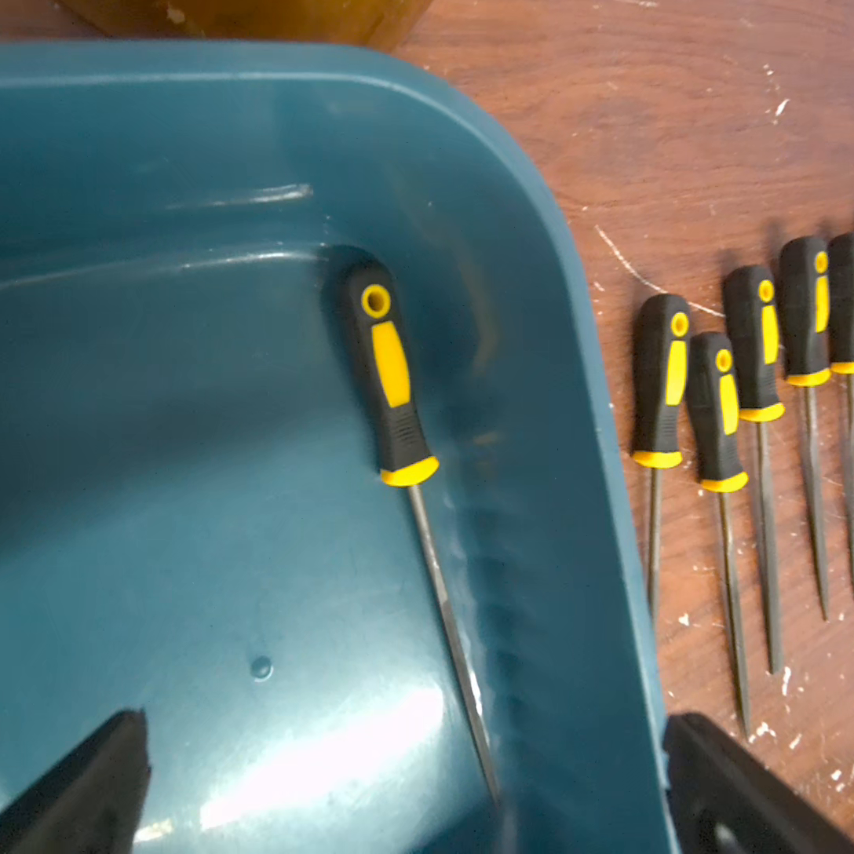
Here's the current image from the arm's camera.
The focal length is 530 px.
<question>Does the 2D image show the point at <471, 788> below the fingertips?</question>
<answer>yes</answer>
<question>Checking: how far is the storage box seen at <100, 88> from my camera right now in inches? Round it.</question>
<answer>about 3 inches</answer>
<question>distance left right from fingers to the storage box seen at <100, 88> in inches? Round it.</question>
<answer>left 2 inches</answer>
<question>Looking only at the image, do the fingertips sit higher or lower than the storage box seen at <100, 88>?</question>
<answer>lower</answer>
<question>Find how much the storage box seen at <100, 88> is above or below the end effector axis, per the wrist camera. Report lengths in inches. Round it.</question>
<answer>up 4 inches</answer>
